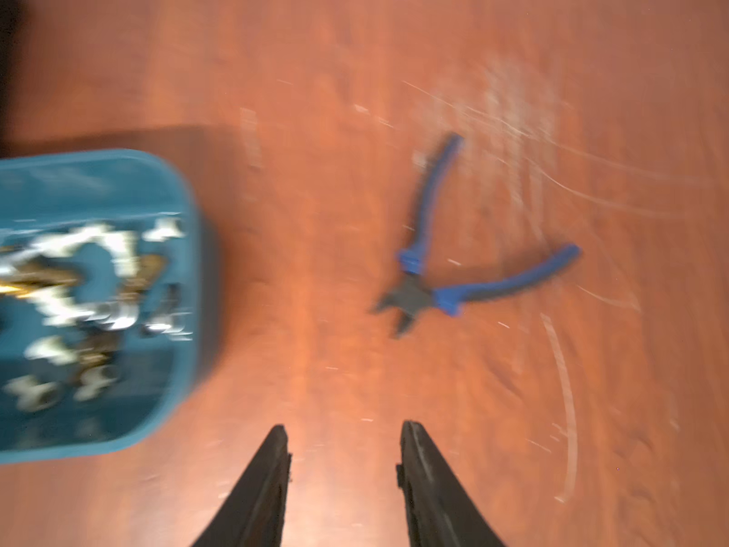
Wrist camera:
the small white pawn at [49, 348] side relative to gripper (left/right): Left
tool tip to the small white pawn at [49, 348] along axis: 11.6 cm
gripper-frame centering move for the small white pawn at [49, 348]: 22.6 cm to the left; 6.3 cm down
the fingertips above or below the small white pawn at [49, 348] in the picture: Below
